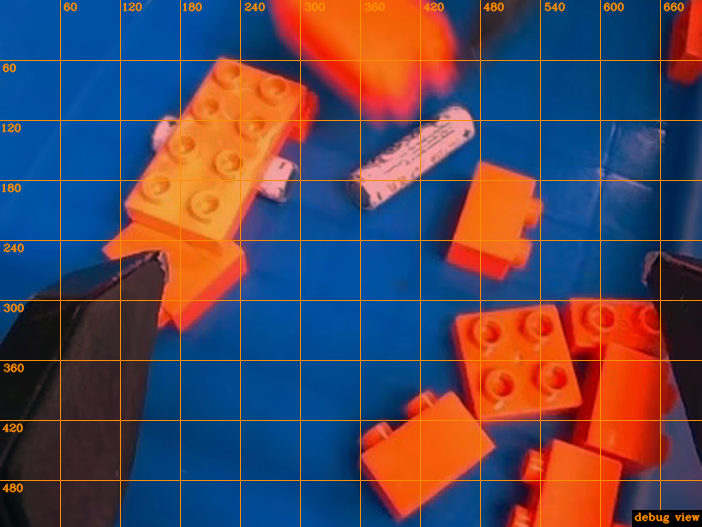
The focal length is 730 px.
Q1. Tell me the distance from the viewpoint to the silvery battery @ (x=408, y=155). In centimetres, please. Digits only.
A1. 21.6

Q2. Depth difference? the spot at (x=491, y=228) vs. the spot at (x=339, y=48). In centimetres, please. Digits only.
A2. 4.2

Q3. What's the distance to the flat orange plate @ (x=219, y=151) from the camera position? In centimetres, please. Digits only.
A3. 20.3

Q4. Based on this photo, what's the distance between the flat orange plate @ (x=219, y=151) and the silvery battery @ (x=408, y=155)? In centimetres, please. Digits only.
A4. 5.6

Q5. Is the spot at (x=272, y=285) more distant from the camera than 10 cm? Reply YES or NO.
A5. YES

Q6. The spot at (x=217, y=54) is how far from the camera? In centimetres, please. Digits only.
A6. 24.1

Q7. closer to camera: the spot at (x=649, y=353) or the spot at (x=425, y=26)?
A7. spot at (x=425, y=26)

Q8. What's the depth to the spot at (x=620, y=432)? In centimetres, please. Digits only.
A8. 18.3

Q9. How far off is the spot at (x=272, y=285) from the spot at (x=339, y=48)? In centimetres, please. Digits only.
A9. 7.4

